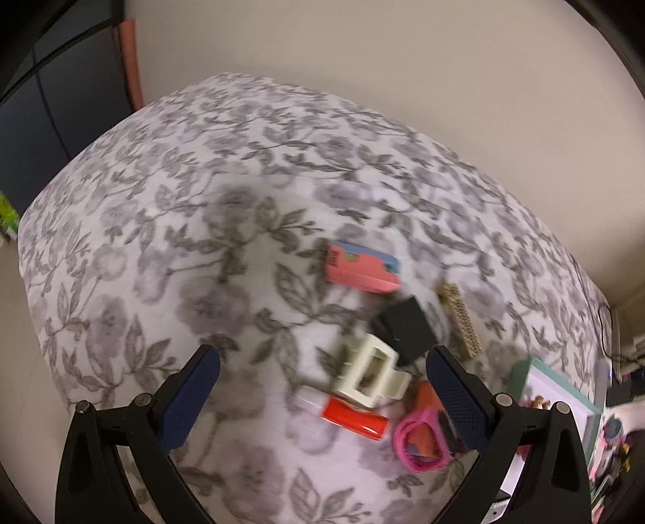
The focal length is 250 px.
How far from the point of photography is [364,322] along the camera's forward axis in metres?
0.22

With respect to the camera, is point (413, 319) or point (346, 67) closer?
point (413, 319)

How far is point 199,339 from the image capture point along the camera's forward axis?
196 millimetres

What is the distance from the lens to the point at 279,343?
0.673ft

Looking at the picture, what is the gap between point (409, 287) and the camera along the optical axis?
246mm

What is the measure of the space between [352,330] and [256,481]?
0.528 ft

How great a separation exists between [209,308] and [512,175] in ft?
1.81

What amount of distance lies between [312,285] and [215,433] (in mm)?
160

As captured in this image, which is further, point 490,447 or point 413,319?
point 413,319

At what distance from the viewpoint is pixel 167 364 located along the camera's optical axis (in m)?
0.18

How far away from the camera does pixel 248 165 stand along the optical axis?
303mm

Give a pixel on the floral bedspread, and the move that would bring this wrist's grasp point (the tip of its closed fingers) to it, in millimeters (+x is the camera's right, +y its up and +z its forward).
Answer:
[169,226], offset (-175, 94, 113)

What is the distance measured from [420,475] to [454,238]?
0.901 ft

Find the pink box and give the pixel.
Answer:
(361,268)

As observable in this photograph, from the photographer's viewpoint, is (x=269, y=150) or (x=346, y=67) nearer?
(x=269, y=150)

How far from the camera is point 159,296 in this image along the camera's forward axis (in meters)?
0.21

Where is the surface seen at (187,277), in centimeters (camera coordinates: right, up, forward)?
(-13.3, 0.0, 22.0)

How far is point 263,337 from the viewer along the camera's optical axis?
20.5cm

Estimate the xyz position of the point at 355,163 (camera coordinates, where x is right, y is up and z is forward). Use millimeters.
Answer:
(48, 163, 328)
